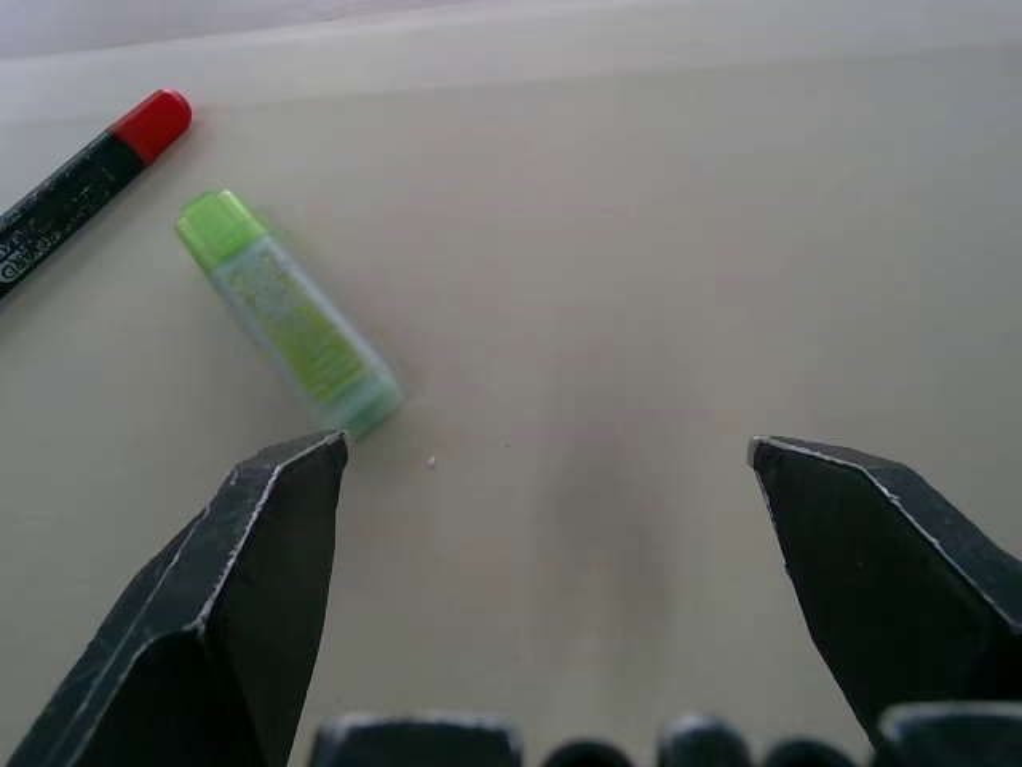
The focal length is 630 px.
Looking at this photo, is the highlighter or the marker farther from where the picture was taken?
the marker
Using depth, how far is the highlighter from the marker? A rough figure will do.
about 5 inches
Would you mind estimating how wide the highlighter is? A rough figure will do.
about 1 inch
